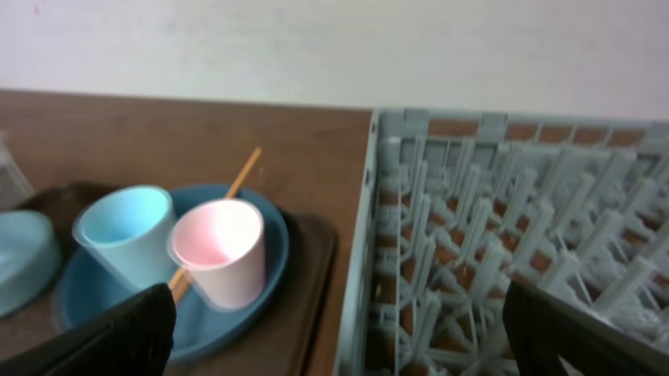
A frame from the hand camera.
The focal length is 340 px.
Operator: Should a rope on the small pale blue bowl at (43, 261) be pulled leftwards to centre it in the frame?
Robot: no
Operator: Were the photo reflected across its vertical midline, where would the white-pink cup at (216, 239) end up, left or right?
Robot: right
